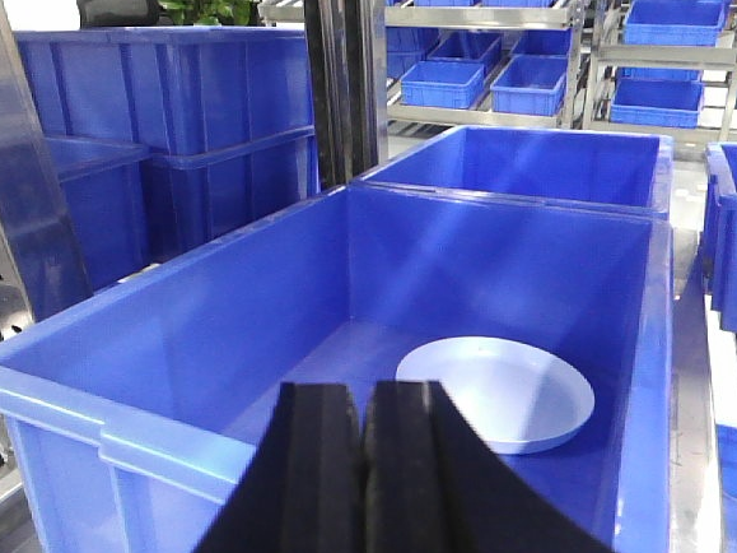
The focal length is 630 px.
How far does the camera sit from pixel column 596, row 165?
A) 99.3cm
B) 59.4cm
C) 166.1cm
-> A
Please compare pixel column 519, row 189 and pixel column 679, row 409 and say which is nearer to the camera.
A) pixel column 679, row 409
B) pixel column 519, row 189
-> A
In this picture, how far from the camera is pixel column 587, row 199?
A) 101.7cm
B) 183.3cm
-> A
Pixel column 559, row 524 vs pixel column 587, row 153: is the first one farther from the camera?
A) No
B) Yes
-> A
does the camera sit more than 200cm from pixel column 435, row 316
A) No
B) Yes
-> A
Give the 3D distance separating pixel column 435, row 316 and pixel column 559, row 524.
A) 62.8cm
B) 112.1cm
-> A
